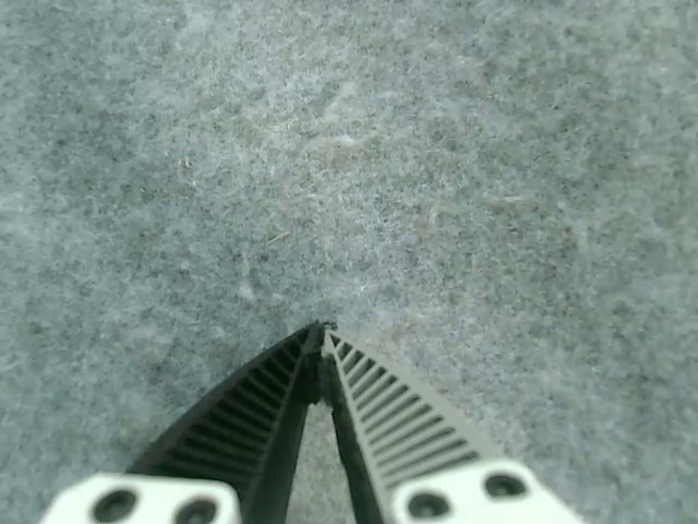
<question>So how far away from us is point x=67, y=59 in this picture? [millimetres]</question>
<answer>Roughly 145 mm.</answer>
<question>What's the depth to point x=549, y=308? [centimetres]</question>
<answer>That's 13.6 cm.</answer>
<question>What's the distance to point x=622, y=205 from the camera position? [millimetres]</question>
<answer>Looks like 139 mm.</answer>
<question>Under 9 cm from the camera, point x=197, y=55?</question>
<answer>No.</answer>
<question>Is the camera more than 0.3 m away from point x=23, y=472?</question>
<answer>No.</answer>
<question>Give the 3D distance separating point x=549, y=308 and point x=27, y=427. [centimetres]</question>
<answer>roughly 14.5 cm</answer>
